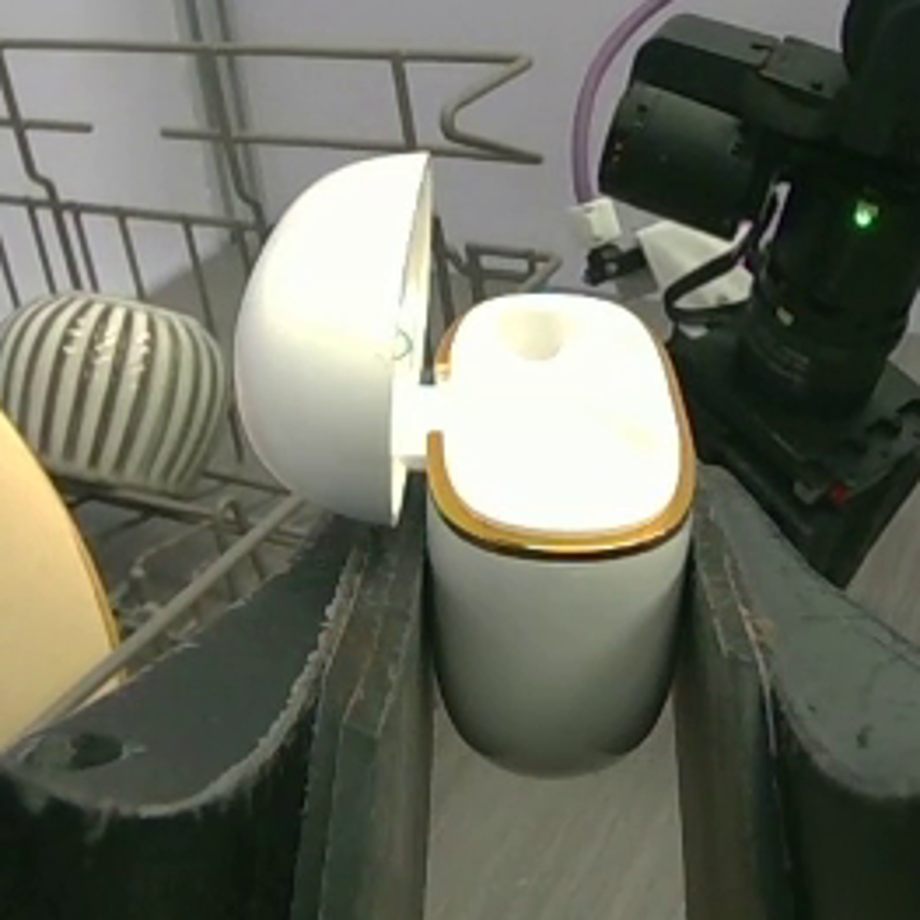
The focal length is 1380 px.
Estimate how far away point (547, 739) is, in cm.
11.5
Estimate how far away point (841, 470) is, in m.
0.506
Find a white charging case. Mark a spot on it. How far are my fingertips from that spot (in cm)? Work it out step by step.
Where the fingertips would meet: at (556, 491), depth ~ 14.9 cm
White charging case: at (550, 439), depth ~ 11.7 cm
Forward = object depth - fingertip depth = 11.7 - 14.9 = -3.2 cm
Right of the fingertips ~ 0.0 cm
Down from the fingertips ~ -0.8 cm
Distance = sqrt(forward**2 + right**2 + down**2) = sqrt((-3.2)**2 + 0.0**2 + (-0.8)**2) = 3.3 cm
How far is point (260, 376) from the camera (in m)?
0.112
